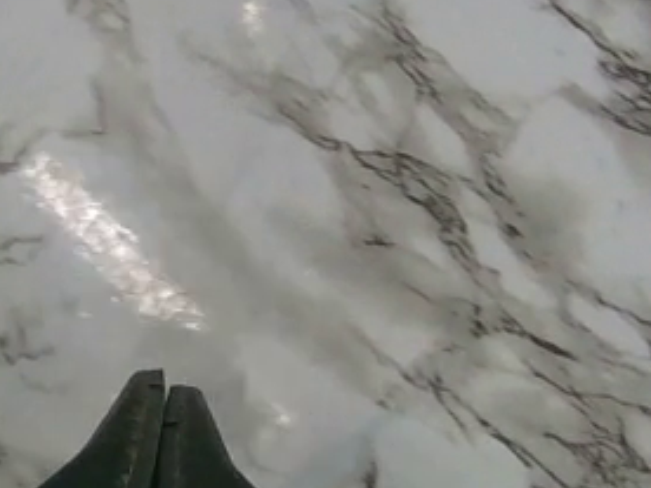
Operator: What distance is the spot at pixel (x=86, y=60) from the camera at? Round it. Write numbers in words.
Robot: twenty-seven centimetres
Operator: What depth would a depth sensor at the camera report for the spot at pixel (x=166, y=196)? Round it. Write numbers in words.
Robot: twenty-six centimetres
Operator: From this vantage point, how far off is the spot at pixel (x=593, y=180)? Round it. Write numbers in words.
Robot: twenty-seven centimetres
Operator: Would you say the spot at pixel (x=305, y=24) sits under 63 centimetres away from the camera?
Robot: yes
